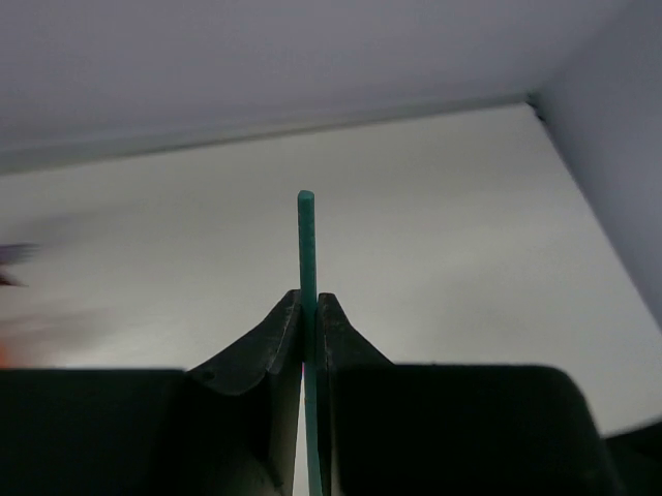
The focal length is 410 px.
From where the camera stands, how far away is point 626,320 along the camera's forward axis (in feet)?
2.01

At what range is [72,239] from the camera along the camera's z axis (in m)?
0.43

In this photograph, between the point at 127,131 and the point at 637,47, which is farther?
the point at 637,47

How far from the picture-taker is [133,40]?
0.37 metres

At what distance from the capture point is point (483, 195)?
2.026 ft

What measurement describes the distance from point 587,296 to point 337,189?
413mm

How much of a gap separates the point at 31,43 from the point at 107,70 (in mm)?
62

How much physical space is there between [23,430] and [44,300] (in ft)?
1.48

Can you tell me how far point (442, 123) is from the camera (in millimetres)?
648

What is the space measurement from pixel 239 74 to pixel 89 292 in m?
0.29

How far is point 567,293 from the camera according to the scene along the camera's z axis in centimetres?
59.6

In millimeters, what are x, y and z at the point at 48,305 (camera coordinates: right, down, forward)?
(-278, 51, 398)

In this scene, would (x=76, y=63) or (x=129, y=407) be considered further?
(x=76, y=63)

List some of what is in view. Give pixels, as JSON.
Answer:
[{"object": "chopstick", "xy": [306, 238]}]

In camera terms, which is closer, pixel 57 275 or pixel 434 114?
pixel 57 275

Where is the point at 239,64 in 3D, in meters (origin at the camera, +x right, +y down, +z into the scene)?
(-0.098, -0.212, 0.448)

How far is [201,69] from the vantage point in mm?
435

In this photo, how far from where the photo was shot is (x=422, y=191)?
23.05 inches
